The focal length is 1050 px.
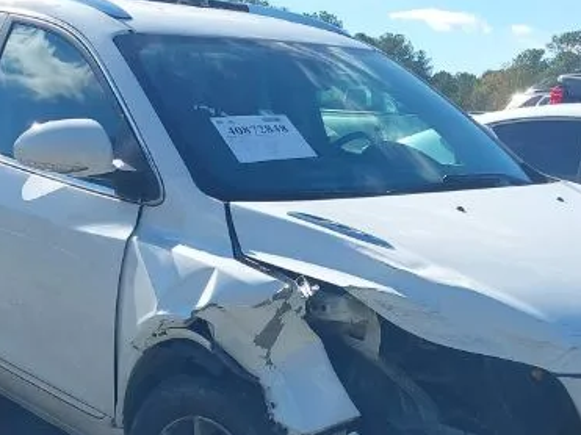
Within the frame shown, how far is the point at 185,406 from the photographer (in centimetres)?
300

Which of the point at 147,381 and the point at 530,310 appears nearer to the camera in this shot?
the point at 530,310

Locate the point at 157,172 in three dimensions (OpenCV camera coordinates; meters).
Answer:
(-0.42, -0.14, 3.31)

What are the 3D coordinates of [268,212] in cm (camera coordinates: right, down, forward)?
(-6, -1, 308)

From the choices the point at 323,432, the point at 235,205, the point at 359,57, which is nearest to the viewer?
the point at 323,432

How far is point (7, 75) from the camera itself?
4.08m

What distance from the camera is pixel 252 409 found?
2.82 meters

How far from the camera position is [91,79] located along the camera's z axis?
3.69 m

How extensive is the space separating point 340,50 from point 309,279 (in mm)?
1801

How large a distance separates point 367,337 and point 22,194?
5.04 feet

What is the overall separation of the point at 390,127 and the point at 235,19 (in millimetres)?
811

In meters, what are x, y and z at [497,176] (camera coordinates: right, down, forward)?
(0.78, -0.15, 3.94)

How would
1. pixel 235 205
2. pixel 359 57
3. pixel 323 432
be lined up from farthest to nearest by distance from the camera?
pixel 359 57 → pixel 235 205 → pixel 323 432

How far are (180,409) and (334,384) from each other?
57 cm

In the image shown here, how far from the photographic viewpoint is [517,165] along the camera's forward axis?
13.7 ft

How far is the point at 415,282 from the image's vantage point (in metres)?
2.70

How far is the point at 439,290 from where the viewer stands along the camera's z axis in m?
2.67

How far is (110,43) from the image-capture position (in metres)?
3.70

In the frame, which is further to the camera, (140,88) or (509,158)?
(509,158)

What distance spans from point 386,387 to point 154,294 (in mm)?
804

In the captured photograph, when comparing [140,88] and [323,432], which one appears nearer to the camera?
[323,432]

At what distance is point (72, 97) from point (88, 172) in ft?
1.54

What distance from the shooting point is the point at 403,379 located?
2.69m
